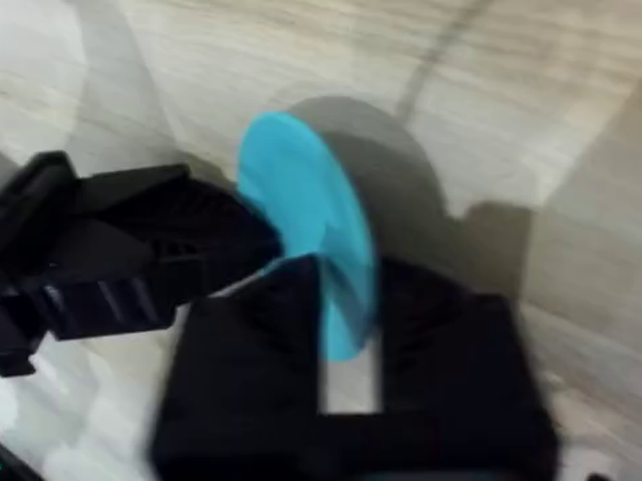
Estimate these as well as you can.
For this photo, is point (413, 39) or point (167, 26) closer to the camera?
point (413, 39)
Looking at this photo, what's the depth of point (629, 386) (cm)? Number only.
19.1
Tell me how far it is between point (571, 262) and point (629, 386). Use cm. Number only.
5.6
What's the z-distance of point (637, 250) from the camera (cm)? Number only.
17.3
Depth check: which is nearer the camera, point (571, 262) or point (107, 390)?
point (571, 262)
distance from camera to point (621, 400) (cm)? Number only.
19.4
